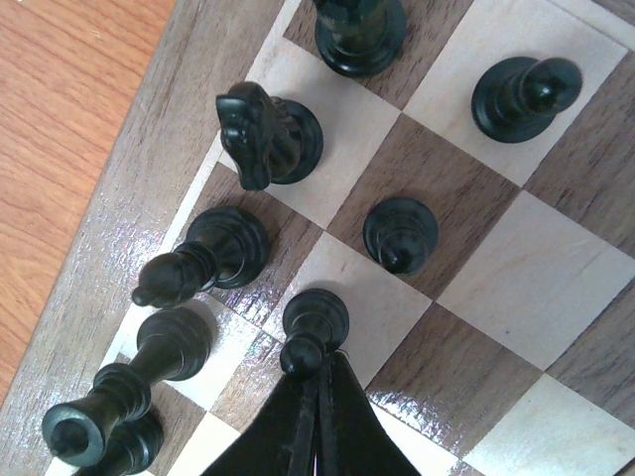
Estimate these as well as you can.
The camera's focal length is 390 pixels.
What's the z-distance of pixel (444,16) from the camera? Answer in cm. Round it. Tell me briefly. Answer: Approximately 8 cm.
Would pixel (521,48) be farther from the viewpoint than pixel (423,448)? Answer yes or no. Answer: no
From the camera's point of view, is pixel (453,280) more than 5 cm away? Answer yes or no. Answer: yes
Of the two, pixel (27,292) and pixel (424,45), which one is farther back? Tell me briefly. Answer: pixel (27,292)
